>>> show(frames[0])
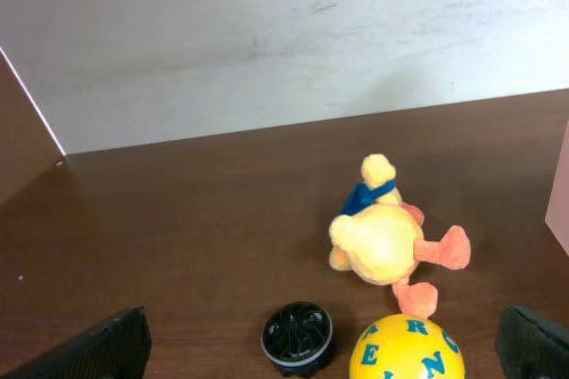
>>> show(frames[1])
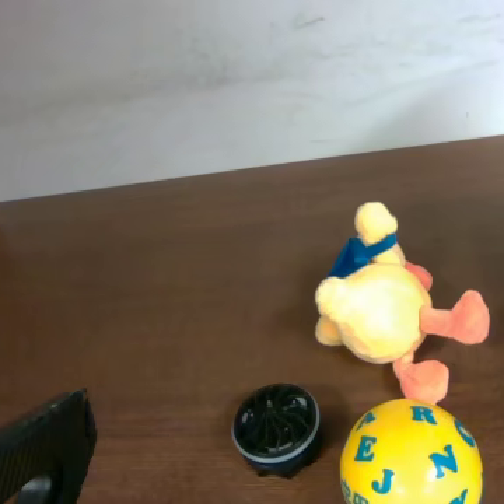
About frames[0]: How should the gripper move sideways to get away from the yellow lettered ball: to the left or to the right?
left

